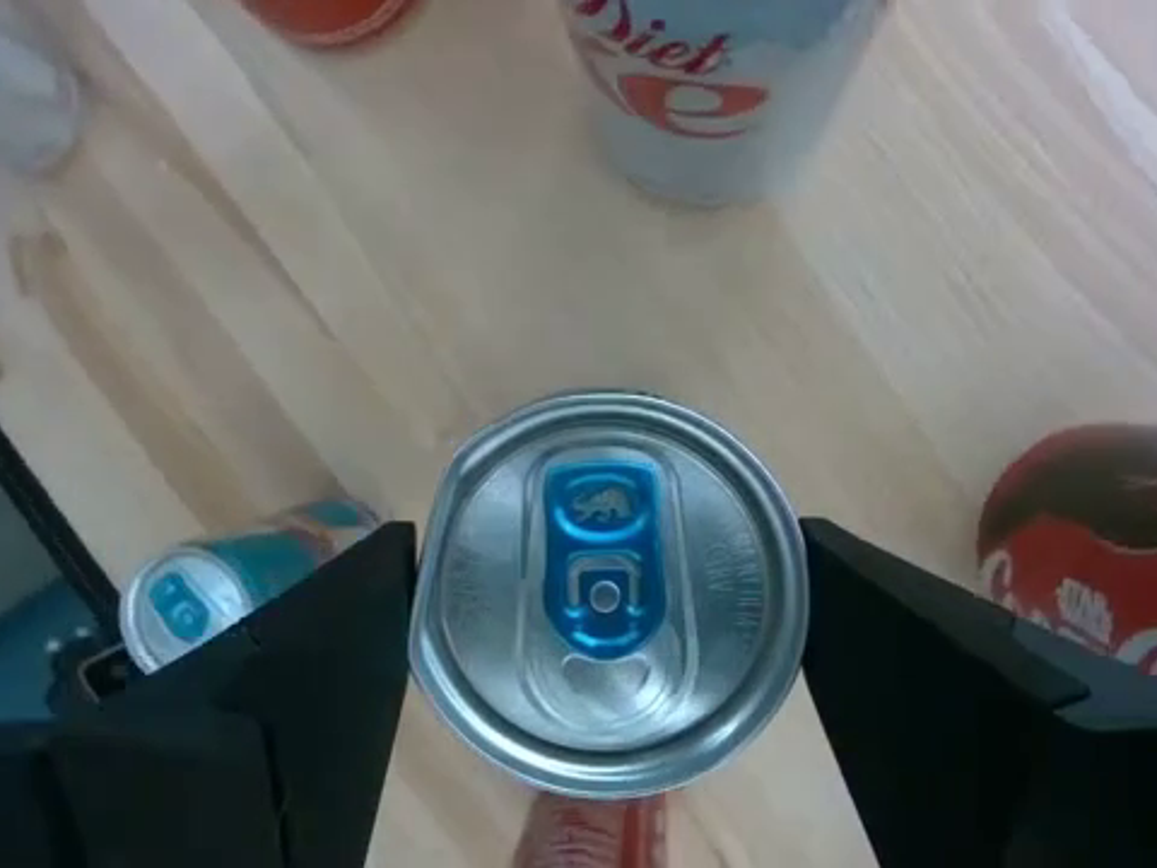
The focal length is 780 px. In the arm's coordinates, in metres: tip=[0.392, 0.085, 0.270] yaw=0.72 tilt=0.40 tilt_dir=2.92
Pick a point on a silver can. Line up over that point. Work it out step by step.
Silver can: pixel (603, 632)
Where the gripper would land: (627, 565)
Error right in the image: about -0.002 m
Error up in the image: about -0.006 m
Image right, in the arm's axes = (cos(yaw), sin(yaw)) = (cos(0.72), sin(0.72)) = (0.752, 0.659)
Image up, in the arm's axes = (-sin(yaw), cos(yaw)) = (-0.659, 0.752)
Move = error right * image right + error up * image up = -0.002 * (0.752, 0.659) + (-0.006) * (-0.659, 0.752) = (0.002, -0.006) m
Target = tip + move = (0.392, 0.085) + (0.002, -0.006) = (0.394, 0.079) m
Distance to move = sqrt(0.002^2 + (-0.006)^2) = 0.006 m
Lined up before moving (within 0.02 m)? 0.006 < 0.02, so yes
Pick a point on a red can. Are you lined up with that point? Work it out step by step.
Red can: pixel (1153, 567)
Where the gripper would land: (627, 565)
Error right in the image: about 0.085 m
Error up in the image: about -0.006 m
Image right, in the arm's axes = (cos(yaw), sin(yaw)) = (cos(0.72), sin(0.72)) = (0.752, 0.659)
Image up, in the arm's axes = (-sin(yaw), cos(yaw)) = (-0.659, 0.752)
Move = error right * image right + error up * image up = 0.085 * (0.752, 0.659) + (-0.006) * (-0.659, 0.752) = (0.068, 0.052) m
Target = tip + move = (0.392, 0.085) + (0.068, 0.052) = (0.460, 0.137) m
Distance to move = sqrt(0.068^2 + 0.052^2) = 0.086 m
Lined up (within 0.02 m)? 0.086 >= 0.02, so no
